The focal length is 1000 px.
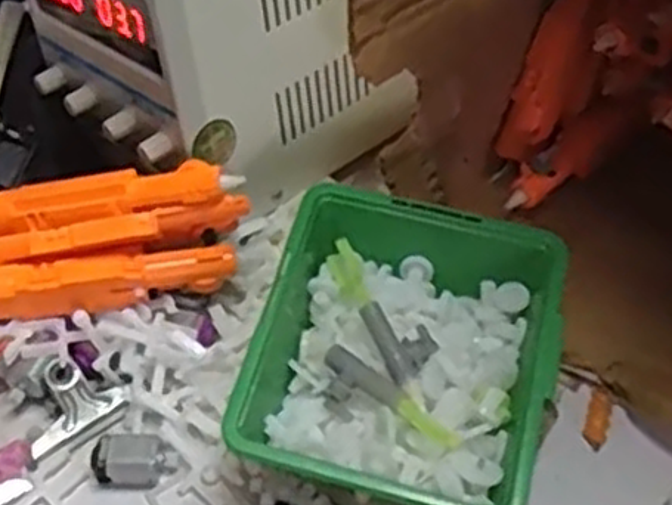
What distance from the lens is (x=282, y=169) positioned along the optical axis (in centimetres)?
47.1

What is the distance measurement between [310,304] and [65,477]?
122mm

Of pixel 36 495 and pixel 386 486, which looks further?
pixel 36 495

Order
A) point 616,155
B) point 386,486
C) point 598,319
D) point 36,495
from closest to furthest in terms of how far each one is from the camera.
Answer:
point 386,486 → point 36,495 → point 598,319 → point 616,155

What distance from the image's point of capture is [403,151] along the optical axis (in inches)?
17.89

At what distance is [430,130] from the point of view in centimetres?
46.5

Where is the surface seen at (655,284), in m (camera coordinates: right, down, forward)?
(0.142, 0.014, 0.457)

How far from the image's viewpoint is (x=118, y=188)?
1.362 ft

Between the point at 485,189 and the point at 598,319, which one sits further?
the point at 485,189

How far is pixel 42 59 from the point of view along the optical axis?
1.603 feet

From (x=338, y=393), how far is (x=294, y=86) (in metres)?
0.147

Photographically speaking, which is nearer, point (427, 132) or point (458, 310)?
point (458, 310)

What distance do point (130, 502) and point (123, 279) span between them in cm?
9.2

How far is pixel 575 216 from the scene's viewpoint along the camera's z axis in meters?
0.479

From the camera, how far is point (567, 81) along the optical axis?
0.489 meters

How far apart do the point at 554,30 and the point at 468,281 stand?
0.459ft

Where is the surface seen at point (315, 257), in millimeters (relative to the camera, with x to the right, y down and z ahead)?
(-9, 2, 421)

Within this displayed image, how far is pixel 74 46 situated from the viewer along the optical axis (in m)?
0.482

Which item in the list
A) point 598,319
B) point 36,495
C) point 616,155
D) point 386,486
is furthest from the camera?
point 616,155

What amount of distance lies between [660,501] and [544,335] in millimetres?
77

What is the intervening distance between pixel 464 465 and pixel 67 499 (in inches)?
6.19

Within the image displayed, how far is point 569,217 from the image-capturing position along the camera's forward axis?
0.479m

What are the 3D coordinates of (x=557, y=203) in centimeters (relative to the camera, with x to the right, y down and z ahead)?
(10.5, -2.4, 48.3)
